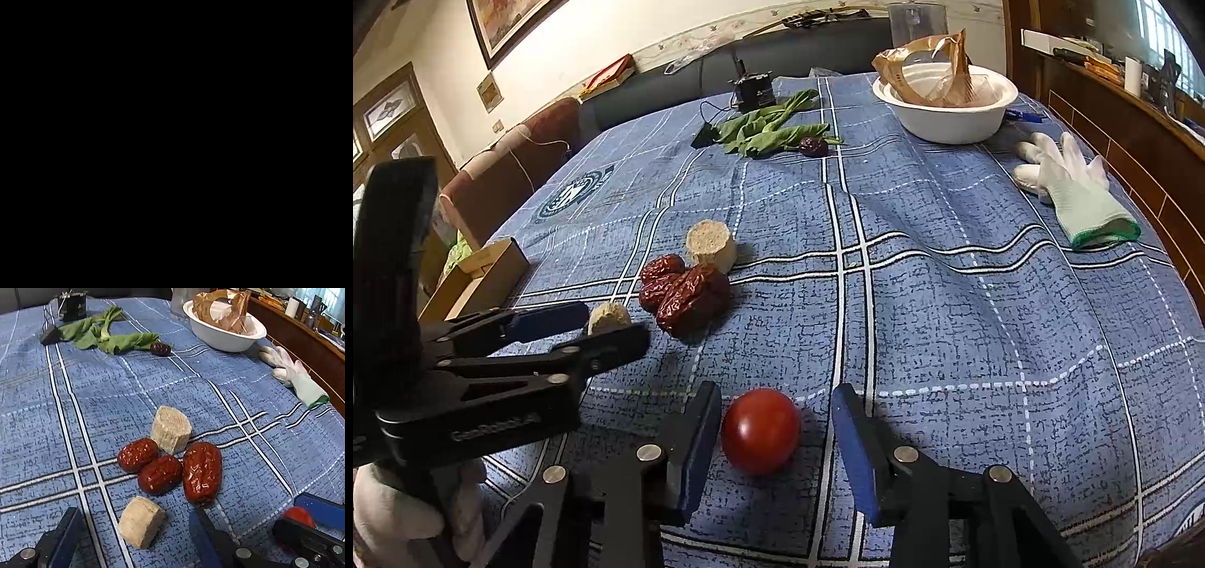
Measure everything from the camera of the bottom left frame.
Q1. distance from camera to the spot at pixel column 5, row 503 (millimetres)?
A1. 99 mm

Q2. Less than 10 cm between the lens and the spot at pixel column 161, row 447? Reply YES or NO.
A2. NO

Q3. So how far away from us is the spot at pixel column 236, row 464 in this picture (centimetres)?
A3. 16.7 cm

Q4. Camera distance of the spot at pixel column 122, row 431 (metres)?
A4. 0.163 m

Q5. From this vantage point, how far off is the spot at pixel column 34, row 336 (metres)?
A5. 0.273 m

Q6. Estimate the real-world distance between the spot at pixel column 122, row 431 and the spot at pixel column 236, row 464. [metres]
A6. 0.096 m

